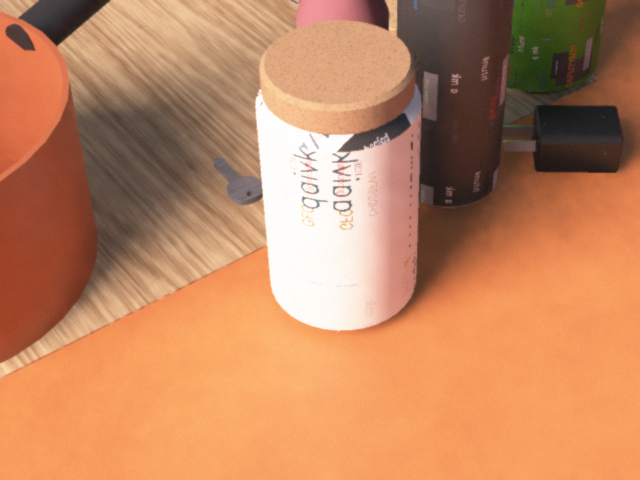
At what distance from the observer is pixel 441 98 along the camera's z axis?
1.811ft

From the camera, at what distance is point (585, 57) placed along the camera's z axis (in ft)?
2.15

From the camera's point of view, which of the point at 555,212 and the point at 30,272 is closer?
the point at 30,272

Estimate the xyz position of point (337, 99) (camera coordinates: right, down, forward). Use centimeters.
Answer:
(0.7, -5.4, 46.0)

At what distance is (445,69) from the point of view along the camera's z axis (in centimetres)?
54.1

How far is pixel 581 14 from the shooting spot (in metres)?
0.63

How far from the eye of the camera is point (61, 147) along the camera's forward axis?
1.692ft

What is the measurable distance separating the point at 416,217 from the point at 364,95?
0.08 m

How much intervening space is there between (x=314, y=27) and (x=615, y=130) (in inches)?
7.49

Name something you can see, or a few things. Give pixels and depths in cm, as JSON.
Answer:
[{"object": "plug", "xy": [570, 138], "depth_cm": 60.5}]

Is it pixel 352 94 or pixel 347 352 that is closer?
pixel 352 94

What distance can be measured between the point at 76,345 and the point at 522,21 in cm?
28.8

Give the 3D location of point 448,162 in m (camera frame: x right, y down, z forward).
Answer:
(0.062, -0.037, 0.577)

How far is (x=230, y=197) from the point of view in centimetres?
61.2

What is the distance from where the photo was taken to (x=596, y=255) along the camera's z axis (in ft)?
1.89

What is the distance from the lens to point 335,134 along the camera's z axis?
1.529 feet

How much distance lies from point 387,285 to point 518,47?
0.623ft

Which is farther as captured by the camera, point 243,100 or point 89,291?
point 243,100
